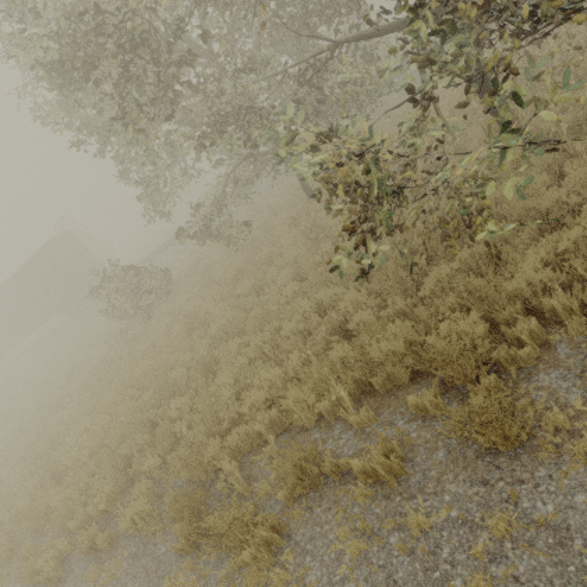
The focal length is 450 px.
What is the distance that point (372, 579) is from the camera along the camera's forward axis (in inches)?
164

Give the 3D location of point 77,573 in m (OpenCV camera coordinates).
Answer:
(-3.65, 4.72, 6.98)

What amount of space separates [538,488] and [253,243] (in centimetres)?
1203

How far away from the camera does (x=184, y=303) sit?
50.9 feet

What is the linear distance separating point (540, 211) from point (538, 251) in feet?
3.34

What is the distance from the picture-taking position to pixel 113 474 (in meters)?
8.35

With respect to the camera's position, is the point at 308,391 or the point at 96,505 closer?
the point at 308,391

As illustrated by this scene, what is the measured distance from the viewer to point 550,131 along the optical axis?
8.60m

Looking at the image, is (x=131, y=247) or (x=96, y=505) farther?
(x=131, y=247)

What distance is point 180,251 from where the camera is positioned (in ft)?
80.7

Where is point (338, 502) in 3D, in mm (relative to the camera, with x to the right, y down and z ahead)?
(480, 2385, 5081)

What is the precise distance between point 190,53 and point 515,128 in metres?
6.05

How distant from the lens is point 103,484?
8.27 metres

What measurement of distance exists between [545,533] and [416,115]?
4.98 meters

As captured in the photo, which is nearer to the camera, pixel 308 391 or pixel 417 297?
pixel 308 391

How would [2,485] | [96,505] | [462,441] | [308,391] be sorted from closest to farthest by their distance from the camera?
[462,441] < [308,391] < [96,505] < [2,485]

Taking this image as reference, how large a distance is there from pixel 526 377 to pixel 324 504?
2612mm

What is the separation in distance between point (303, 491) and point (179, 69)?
7.70 m

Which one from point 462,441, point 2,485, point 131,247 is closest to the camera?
point 462,441

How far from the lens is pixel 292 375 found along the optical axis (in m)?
7.47

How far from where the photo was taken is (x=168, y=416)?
9149 millimetres

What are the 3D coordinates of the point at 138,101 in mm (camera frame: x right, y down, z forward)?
(-2850, -3489, 7965)
